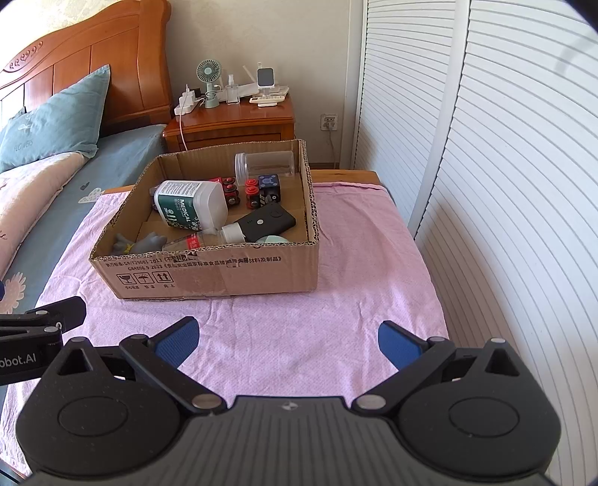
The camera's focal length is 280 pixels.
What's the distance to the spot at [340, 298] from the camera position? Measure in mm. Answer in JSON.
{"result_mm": 300}

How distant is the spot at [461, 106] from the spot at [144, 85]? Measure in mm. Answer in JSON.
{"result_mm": 1110}

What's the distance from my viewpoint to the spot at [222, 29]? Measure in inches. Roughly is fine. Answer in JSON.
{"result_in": 35}

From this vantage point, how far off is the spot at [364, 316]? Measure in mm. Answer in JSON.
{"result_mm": 284}

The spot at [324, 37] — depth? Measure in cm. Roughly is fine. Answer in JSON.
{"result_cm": 95}

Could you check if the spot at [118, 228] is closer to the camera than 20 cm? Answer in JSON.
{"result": false}

